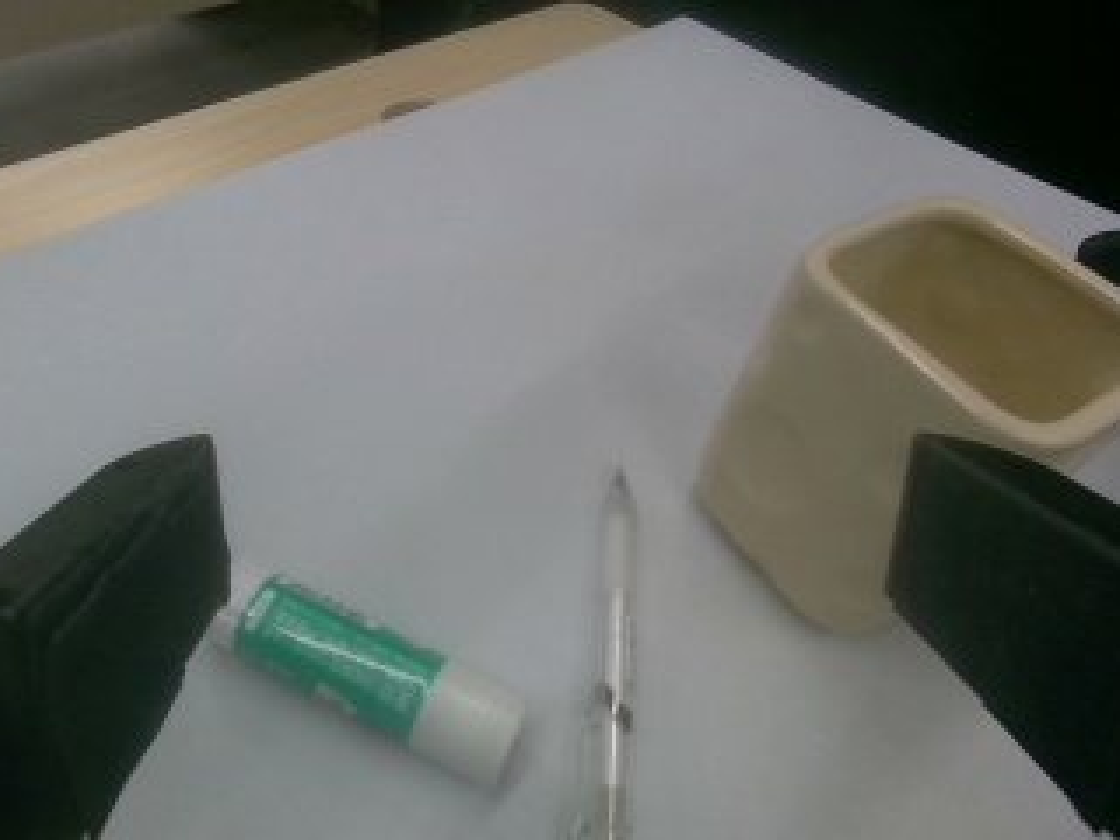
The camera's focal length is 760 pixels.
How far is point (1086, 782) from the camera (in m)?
0.07
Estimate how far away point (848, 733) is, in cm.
22.9
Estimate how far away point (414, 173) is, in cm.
40.5
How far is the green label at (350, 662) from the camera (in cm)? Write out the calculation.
Physical span ~ 5.4 cm
Edge pixels: (247, 613), (424, 698)
Apparent span = sqrt((424 - 247)**2 + (698 - 613)**2) = 196 px
Distance from the camera = focal length * physical span / apparent span = 760 * 5.4 / 196 = 20.9 cm
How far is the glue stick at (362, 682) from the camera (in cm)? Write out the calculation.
Physical span ~ 2.4 cm
Edge pixels: (347, 713), (388, 631)
Apparent span = sqrt((388 - 347)**2 + (713 - 631)**2) = 92 px
Distance from the camera = focal length * physical span / apparent span = 760 * 2.4 / 92 = 19.8 cm
